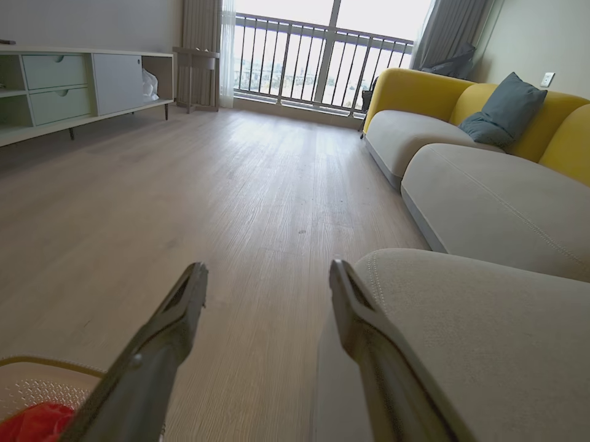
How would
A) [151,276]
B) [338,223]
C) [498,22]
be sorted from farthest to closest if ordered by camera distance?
[498,22], [338,223], [151,276]

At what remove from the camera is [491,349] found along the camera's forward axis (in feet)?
1.065

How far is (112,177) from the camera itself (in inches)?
52.60

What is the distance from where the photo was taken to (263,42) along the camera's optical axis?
10.561 feet

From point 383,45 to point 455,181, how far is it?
104.61 inches

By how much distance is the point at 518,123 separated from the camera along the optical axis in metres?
1.508

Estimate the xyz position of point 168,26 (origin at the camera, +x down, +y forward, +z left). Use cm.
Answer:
(-179.6, 267.8, 116.0)

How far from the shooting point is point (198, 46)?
298.4 centimetres

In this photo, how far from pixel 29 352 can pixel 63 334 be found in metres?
0.069

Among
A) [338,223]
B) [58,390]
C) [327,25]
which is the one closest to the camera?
[58,390]

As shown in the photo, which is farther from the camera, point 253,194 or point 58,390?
point 253,194

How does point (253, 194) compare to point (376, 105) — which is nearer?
point (253, 194)

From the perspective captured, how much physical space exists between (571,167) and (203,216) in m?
1.466

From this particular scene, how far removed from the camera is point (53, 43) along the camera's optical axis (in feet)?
5.036

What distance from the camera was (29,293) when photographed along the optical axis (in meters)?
0.690

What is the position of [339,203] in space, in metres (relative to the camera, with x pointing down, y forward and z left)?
(-0.082, 1.497, -0.212)

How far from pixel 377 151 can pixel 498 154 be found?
847 millimetres

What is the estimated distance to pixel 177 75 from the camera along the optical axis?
2.829m

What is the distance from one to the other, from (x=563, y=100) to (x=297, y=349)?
5.172 ft

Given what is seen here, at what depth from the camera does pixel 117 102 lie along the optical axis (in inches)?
66.95

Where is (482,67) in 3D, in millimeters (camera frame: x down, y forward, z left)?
(-1305, 2702, -1586)

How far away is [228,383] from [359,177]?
58.49 inches

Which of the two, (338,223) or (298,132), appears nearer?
(338,223)
